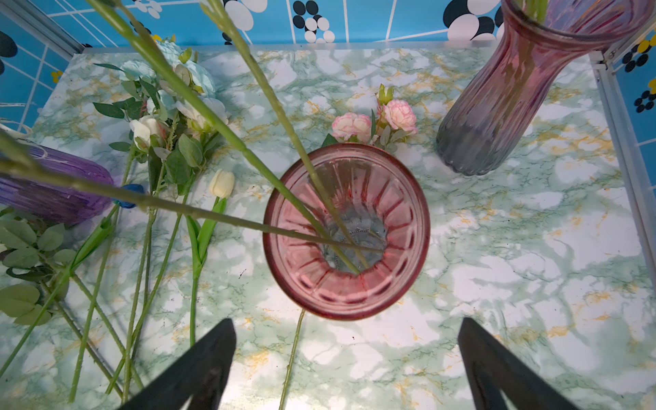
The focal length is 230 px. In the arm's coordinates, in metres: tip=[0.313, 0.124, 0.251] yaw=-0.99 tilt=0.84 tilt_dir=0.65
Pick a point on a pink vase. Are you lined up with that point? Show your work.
Pink vase: at (319, 289)
Spot straight below the gripper: (346, 323)
Offset right in the picture ≈ -0.016 m
Offset up in the picture ≈ 0.016 m
Picture right, in the arm's axes = (cos(yaw), sin(yaw)) = (cos(-0.99), sin(-0.99)) = (0.549, -0.836)
Picture up, in the arm's axes = (-sin(yaw), cos(yaw)) = (0.836, 0.549)
Move = offset right × picture right + offset up × picture up = -0.016 × (0.549, -0.836) + 0.016 × (0.836, 0.549) = (0.005, 0.022) m
Goal = tip + move = (0.313, 0.124) + (0.005, 0.022) = (0.318, 0.146) m
Distance to move = √(0.005² + 0.022²) = 0.023 m
Lined up (within 0.02 m)? 0.023 ≥ 0.02, so no
